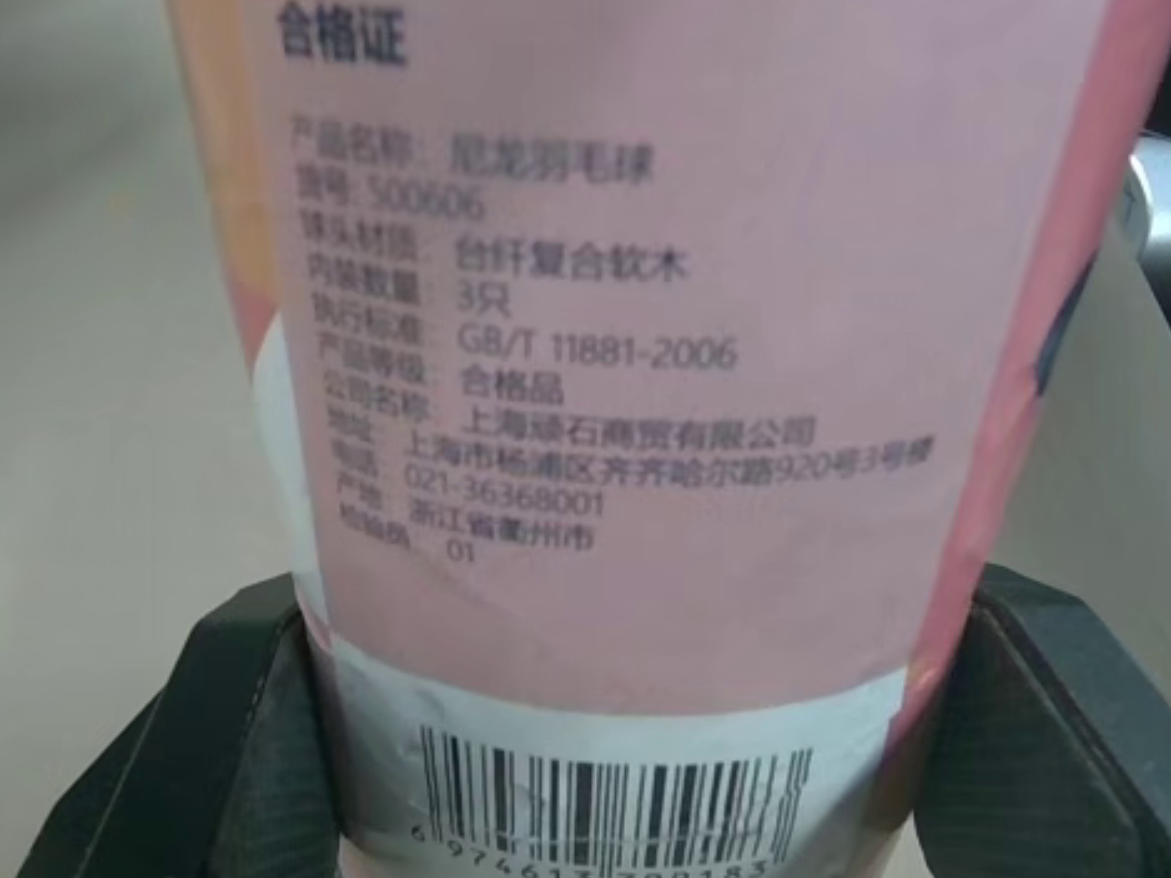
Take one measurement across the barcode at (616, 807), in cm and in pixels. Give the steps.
Real size ≈ 2.5 cm
Endpoints: (429, 796), (795, 818)
Apparent size = √((795 - 429)² + (818 - 796)²) = 367 px
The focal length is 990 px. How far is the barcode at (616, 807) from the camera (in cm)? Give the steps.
Depth = focal length · real size / apparent size = 990 · 2.5 / 367 = 6.7 cm
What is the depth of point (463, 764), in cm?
6.6
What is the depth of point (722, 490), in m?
0.055
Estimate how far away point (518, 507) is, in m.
0.057
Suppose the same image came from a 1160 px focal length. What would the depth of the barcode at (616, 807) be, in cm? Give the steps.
Depth = focal length · real size / apparent size = 1160 · 2.5 / 367 = 7.9 cm
